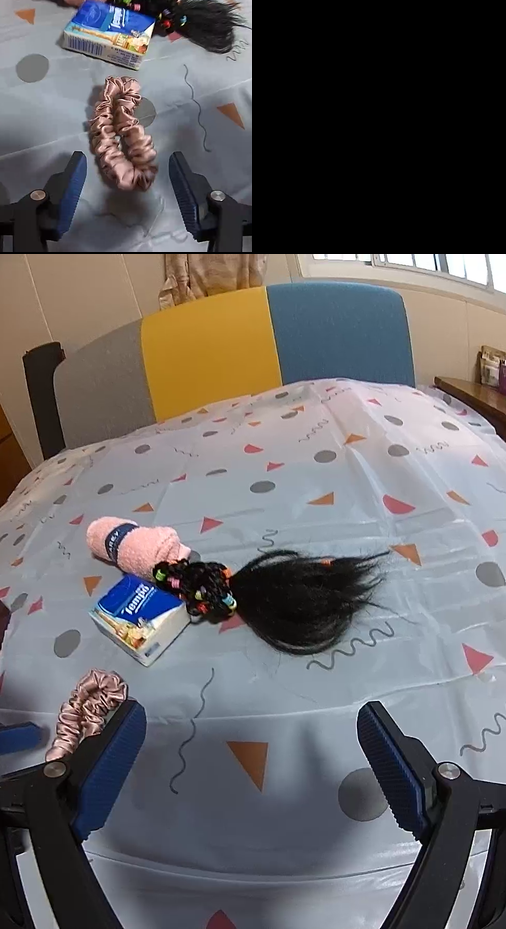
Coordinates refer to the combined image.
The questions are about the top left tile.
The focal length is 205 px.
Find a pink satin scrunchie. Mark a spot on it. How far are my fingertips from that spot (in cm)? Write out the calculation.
Where the fingertips would meet: pixel (126, 154), depth ≈ 13.1 cm
Pink satin scrunchie: pixel (122, 132), depth ≈ 14.0 cm
Ahead = object depth − fingertip depth = 14.0 − 13.1 = 0.9 cm
Right of the fingertips ≈ -0.3 cm
Down from the fingertips ≈ -1.4 cm
Straight-line distance = √(ahead² + right² + down²) = √(0.9² + (-0.3)² + (-1.4)²) = 1.7 cm
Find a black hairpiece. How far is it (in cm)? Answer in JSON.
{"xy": [198, 22], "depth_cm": 20.6}
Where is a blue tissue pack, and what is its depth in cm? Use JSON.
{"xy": [110, 34], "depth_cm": 16.6}
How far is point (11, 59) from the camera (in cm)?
16.4
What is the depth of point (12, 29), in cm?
18.0
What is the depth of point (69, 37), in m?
0.166
